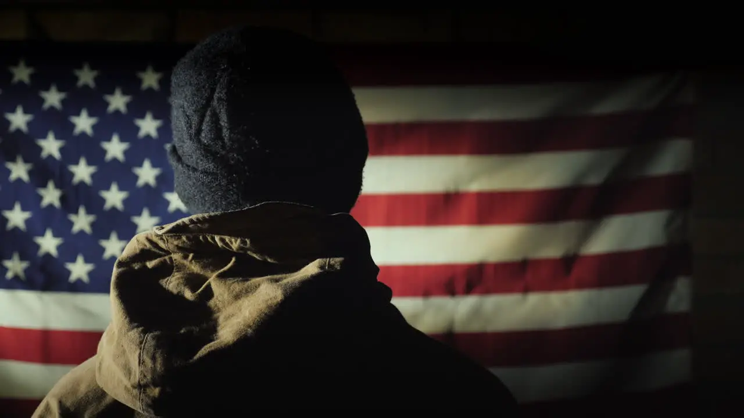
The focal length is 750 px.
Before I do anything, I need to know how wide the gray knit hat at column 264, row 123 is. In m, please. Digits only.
0.220
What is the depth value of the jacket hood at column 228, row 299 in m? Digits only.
0.779
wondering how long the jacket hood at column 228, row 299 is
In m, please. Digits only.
0.307
